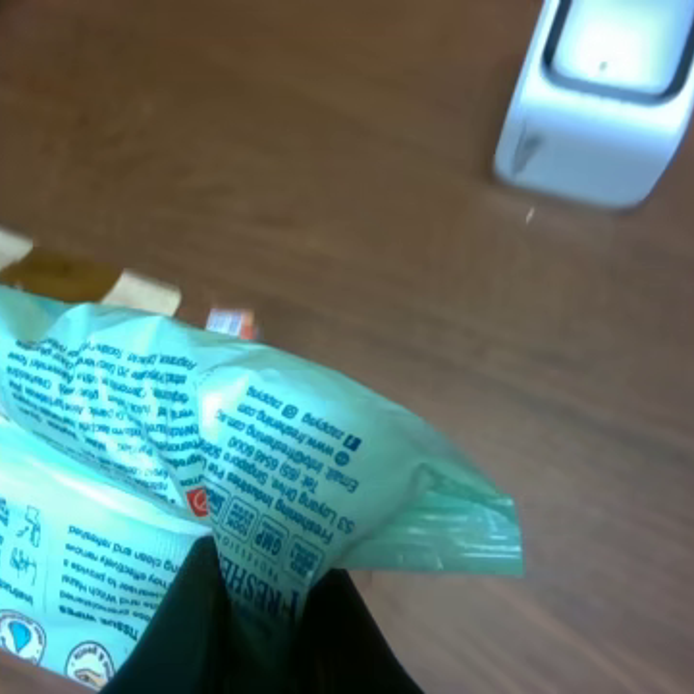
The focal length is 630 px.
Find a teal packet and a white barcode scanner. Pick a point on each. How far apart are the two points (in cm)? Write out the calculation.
Teal packet: pixel (135, 434), depth: about 9.5 cm
White barcode scanner: pixel (619, 51), depth: about 33.0 cm
Gap across the image: about 26.6 cm
Depth gap = 33.0 - 9.5 = 23.5 cm
Straight-line distance = sqrt(gap across the image^2 + depth gap^2) = sqrt(26.6^2 + 23.5^2) = 35.5 cm
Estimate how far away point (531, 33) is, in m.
0.431
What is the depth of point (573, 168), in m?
0.355
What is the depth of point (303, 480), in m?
0.081
